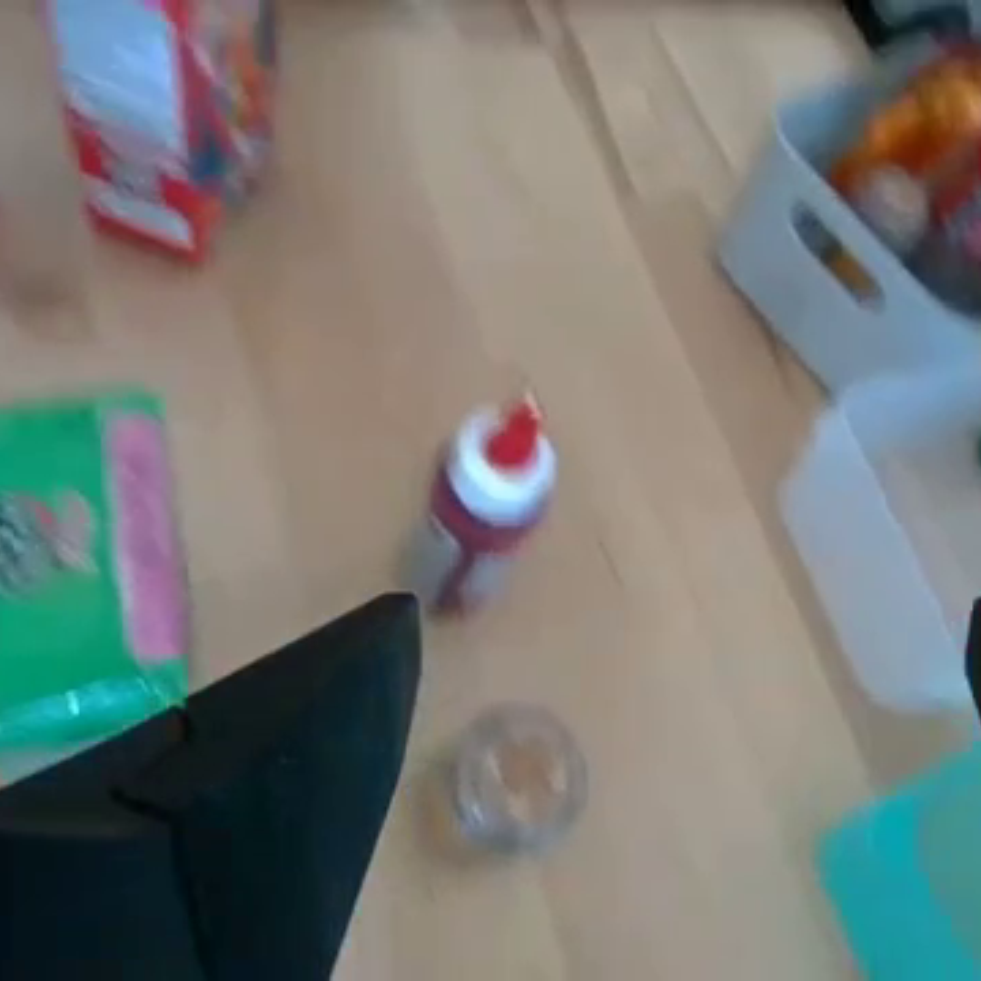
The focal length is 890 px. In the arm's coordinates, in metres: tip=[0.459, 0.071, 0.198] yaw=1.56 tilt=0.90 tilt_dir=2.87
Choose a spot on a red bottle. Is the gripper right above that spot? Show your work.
Red bottle: at (500, 464)
Going straight down, the gripper lands at: (475, 819)
Gap right in the picture ≈ -0.009 m (measured parallel to the ground, though from here the point appears right of the landing spot)
Gap up in the picture ≈ 0.085 m
Picture right, in the arm's axes = (cos(yaw), sin(yaw)) = (cos(1.56), sin(1.56)) = (0.011, 1.000)
Picture up, in the arm's axes = (-sin(yaw), cos(yaw)) = (-1.000, 0.011)
Move = gap right × picture right + gap up × picture up = -0.009 × (0.011, 1.000) + 0.085 × (-1.000, 0.011) = (-0.085, -0.008) m
Goal = tip + move = (0.459, 0.071) + (-0.085, -0.008) = (0.374, 0.063) m
Length of the move = √((-0.085)² + (-0.008)²) = 0.085 m
Lined up (within 0.02 m)? 0.085 ≥ 0.02, so no
